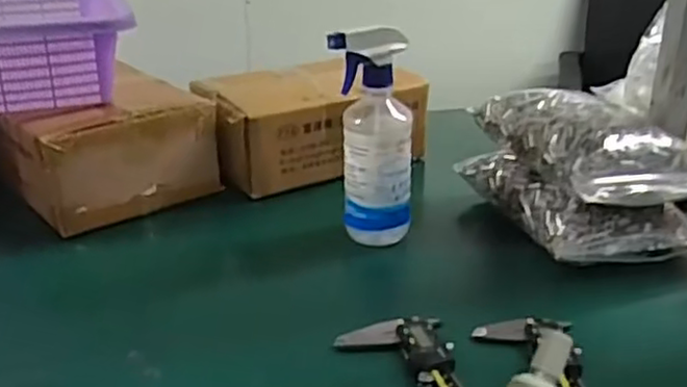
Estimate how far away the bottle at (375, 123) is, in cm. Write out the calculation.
Opposite edges: (365, 27), (386, 245)
True size ≈ 21.9 cm
Size in the image = √((386 - 365)² + (245 - 27)²) = 219 px
Focal length ≈ 720 px
Distance = focal length × true size / size in the image = 720 × 21.9 / 219 = 72.0 cm
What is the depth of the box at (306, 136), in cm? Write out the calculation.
Opposite edges: (217, 139), (428, 106)
True size ≈ 27.7 cm
Size in the image = √((428 - 217)² + (139 - 106)²) = 214 px
Distance = focal length × true size / size in the image = 720 × 27.7 / 214 = 93.2 cm
